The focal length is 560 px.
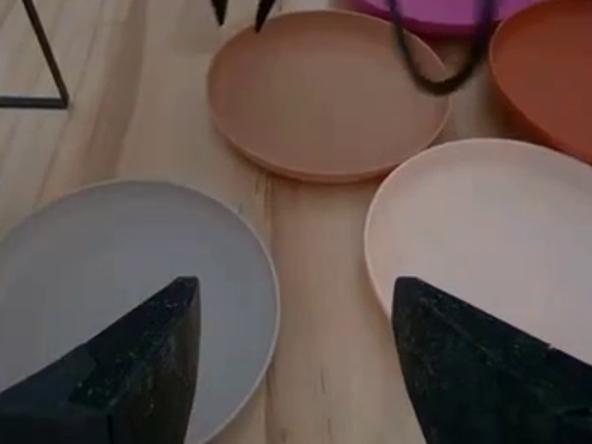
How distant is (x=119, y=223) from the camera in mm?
359

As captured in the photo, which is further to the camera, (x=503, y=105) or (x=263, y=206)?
(x=503, y=105)

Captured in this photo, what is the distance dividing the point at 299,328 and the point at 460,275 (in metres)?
0.106

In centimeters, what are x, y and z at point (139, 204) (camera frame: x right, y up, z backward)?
(-10.5, 1.1, -36.6)

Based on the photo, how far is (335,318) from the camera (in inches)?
13.04

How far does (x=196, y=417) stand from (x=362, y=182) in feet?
0.639

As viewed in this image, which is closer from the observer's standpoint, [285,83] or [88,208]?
[88,208]

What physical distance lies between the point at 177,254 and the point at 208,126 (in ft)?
0.394

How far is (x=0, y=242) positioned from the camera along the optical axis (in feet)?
1.090

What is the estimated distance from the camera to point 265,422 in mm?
293

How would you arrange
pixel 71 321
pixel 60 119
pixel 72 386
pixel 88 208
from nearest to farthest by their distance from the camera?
pixel 72 386 < pixel 71 321 < pixel 88 208 < pixel 60 119

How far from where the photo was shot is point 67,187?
15.11 inches

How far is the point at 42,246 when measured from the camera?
13.48 inches

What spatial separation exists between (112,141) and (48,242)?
10.3 cm

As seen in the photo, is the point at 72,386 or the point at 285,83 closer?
the point at 72,386

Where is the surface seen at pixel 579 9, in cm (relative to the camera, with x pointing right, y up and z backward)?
(24.3, 18.3, -49.0)

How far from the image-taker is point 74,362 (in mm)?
69

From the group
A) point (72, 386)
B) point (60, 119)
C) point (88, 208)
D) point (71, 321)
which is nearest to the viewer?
point (72, 386)

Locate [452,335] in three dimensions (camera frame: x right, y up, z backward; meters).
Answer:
(0.023, -0.017, -0.084)

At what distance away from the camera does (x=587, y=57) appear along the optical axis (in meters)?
0.478

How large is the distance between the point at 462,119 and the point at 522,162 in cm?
6.3

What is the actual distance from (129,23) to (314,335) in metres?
0.347

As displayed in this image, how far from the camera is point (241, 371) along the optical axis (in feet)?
1.006
